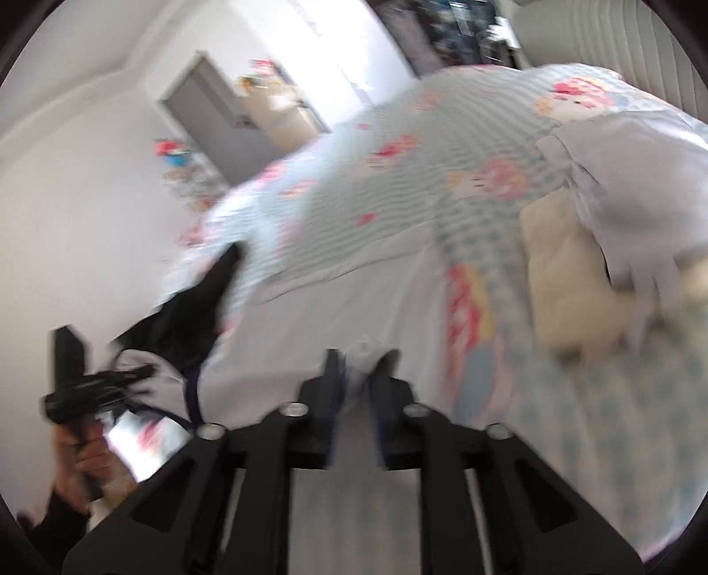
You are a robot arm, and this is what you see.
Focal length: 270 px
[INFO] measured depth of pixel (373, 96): 158.6 cm.
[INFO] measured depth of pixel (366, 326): 26.8 cm.
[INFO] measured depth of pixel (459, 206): 32.3 cm.
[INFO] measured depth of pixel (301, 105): 171.6 cm.
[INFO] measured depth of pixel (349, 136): 76.9 cm.
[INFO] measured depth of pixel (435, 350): 21.0 cm.
